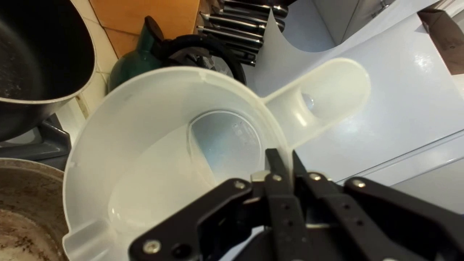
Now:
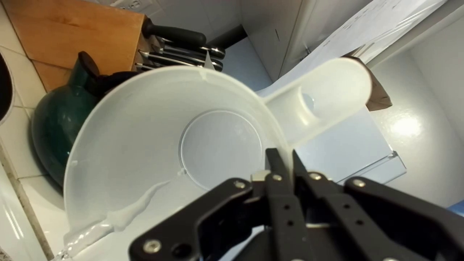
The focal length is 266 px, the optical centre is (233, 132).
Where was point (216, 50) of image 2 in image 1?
[279, 7]
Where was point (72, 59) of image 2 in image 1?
[139, 25]
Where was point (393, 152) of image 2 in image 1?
out of view
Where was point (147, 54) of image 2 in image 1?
[208, 16]
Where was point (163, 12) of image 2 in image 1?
out of view
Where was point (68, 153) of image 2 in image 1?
hidden
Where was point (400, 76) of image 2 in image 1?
out of view
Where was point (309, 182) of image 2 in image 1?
on the gripper
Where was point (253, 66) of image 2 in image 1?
[314, 27]
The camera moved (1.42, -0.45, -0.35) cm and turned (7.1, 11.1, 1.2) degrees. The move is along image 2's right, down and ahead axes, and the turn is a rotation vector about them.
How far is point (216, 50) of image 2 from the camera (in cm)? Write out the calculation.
Same point in image 1: (279, 7)
Lens distortion: small
Corrected for the turn = (279, 7) rotated by (-7.1, -11.1, -1.2) degrees = (224, 46)
Shift in x = 224 − 216 = 8 px, too small to triangulate
Estimated depth ≈ 49.5 cm
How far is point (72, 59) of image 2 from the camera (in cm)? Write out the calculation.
Same point in image 1: (139, 25)
Lens distortion: small
Corrected for the turn = (139, 25) rotated by (-7.1, -11.1, -1.2) degrees = (79, 56)
Shift in x = 79 − 72 = 7 px, too small to triangulate
Estimated depth ≈ 46.8 cm
